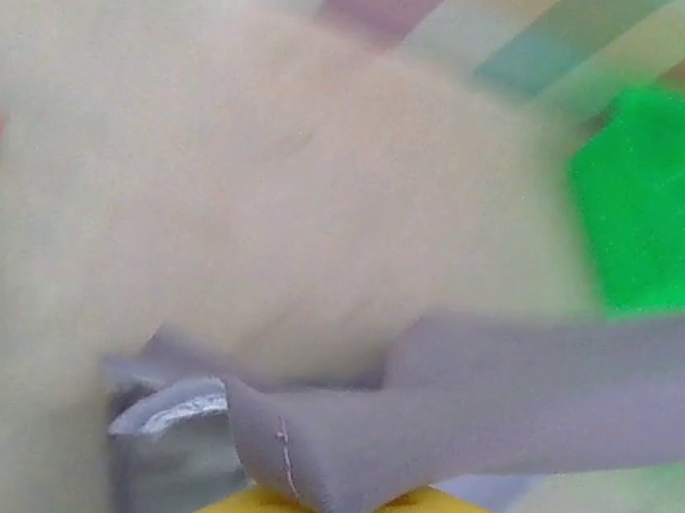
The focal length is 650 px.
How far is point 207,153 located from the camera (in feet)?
1.45

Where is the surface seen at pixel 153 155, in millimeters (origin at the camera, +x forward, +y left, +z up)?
(419, 123, 66)

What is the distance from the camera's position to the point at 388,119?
55.7cm

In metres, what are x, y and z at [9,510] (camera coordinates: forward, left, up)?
(0.310, 0.163, -0.124)

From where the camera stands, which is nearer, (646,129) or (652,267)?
(652,267)

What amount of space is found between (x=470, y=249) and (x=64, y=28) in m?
0.35

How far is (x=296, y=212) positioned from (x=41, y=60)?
193mm

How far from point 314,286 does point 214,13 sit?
0.22 metres

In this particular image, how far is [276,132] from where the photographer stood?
483mm

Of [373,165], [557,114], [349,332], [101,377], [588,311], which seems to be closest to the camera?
[101,377]

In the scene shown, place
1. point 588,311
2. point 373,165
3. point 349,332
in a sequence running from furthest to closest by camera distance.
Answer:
point 588,311 > point 373,165 > point 349,332

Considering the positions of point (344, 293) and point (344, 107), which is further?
point (344, 107)

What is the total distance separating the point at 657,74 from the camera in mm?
662

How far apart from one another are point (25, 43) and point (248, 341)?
232 millimetres

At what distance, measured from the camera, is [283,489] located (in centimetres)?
8.0

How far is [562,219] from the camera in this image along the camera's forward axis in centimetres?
65.0

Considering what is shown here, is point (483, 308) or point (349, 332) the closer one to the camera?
point (349, 332)

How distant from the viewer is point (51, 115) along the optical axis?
390mm

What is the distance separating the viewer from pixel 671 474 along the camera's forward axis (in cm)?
61.0

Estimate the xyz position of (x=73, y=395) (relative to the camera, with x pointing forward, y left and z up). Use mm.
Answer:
(344, 145, -75)

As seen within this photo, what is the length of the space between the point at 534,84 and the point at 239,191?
0.37 meters

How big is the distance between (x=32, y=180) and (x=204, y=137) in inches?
4.71

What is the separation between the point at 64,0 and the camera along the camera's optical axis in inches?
16.57
